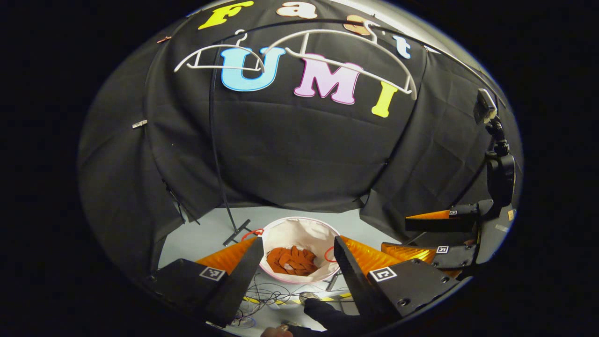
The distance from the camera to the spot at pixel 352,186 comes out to 47.4 inches.
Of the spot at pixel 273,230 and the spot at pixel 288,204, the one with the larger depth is the spot at pixel 288,204.
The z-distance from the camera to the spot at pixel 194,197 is 37.6 inches.
